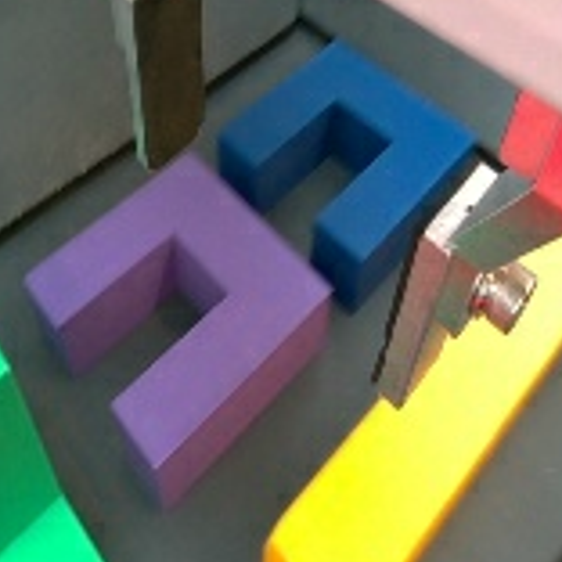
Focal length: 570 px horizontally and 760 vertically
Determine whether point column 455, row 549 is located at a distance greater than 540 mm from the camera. No
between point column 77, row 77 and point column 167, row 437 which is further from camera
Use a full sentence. For point column 77, row 77 versus point column 167, row 437, the deeper object is point column 77, row 77.
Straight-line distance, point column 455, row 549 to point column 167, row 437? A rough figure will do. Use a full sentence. Going straight from point column 455, row 549 to point column 167, row 437 covers 122 mm.
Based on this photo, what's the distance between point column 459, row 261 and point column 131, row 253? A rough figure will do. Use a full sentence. The direct distance between point column 459, row 261 and point column 131, row 253 works out to 179 mm.
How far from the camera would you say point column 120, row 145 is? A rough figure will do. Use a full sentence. The image puts point column 120, row 145 at a depth of 334 mm.
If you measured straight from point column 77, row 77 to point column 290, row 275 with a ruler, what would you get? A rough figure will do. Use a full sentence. The estimated distance from point column 290, row 275 to point column 77, row 77 is 157 mm.
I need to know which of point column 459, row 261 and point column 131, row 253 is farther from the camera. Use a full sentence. When point column 459, row 261 and point column 131, row 253 are compared by camera distance, the farther is point column 131, row 253.
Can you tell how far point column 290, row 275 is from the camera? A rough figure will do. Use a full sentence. In camera coordinates, point column 290, row 275 has a depth of 259 mm.
